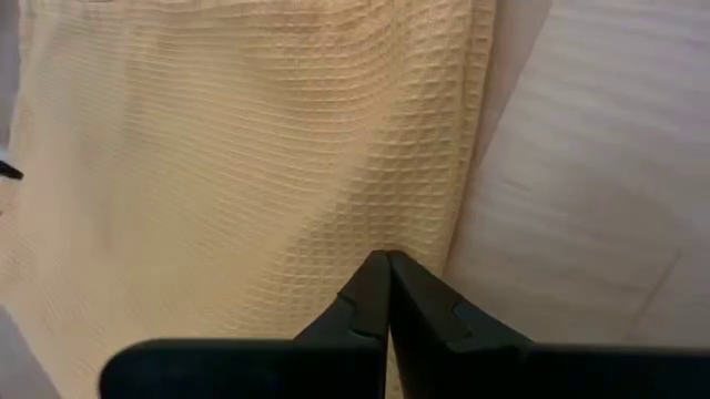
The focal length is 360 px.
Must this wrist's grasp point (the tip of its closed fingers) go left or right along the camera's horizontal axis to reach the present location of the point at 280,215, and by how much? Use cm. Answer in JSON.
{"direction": "left", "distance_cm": 3.9}

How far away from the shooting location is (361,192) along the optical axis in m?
0.109

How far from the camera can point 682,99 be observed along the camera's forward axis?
7.4 centimetres

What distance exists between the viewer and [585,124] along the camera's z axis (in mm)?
83

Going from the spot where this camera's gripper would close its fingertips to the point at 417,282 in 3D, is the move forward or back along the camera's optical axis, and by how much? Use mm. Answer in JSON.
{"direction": "back", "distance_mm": 27}

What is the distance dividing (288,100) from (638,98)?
0.338ft

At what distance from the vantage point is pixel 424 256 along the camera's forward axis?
0.103 metres

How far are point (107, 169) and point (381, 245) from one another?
0.189 meters

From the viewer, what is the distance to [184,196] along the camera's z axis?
0.558ft

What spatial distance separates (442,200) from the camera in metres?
0.100

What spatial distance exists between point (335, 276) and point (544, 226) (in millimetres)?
65

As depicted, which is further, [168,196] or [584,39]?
[168,196]

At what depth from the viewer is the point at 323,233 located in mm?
119

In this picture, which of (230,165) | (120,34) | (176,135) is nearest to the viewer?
(230,165)

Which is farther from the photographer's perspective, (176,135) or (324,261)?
(176,135)

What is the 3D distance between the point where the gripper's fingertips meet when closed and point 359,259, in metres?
0.011

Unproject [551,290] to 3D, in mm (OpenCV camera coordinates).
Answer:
(48, 22, 86)

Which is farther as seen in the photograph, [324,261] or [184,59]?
[184,59]

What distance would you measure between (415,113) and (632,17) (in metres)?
0.052

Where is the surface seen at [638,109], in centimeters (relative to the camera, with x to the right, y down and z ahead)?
(6.2, -2.0, 7.8)

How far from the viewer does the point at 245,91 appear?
0.477 feet

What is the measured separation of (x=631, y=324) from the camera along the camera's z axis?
7.8 centimetres

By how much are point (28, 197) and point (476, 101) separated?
34.6cm

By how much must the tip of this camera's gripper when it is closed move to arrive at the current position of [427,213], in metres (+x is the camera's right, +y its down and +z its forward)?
(0.010, -0.015, -0.007)

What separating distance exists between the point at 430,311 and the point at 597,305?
4.3 cm

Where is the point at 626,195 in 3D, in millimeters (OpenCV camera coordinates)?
(60, -1, 79)

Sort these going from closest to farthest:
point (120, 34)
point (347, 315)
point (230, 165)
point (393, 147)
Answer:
point (347, 315) < point (393, 147) < point (230, 165) < point (120, 34)
